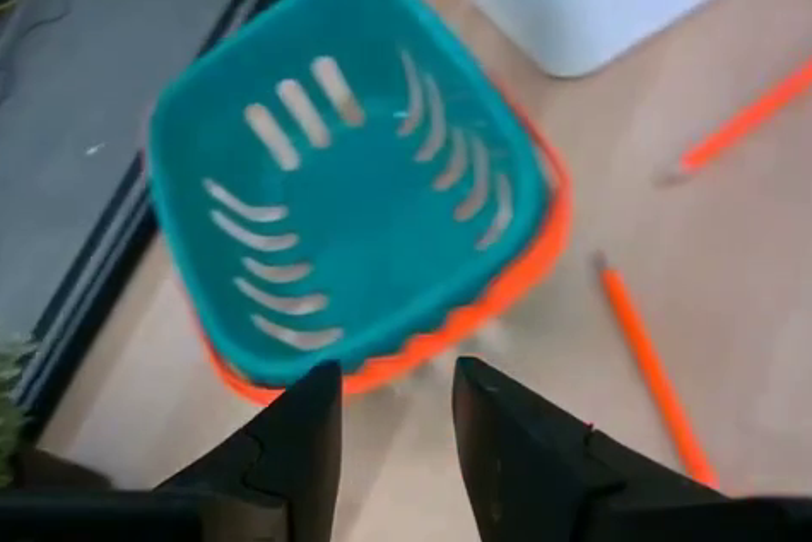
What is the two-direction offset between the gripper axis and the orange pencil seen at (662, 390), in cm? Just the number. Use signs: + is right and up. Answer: 13.5, -6.9
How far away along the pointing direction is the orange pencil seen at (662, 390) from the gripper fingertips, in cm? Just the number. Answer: 12.3
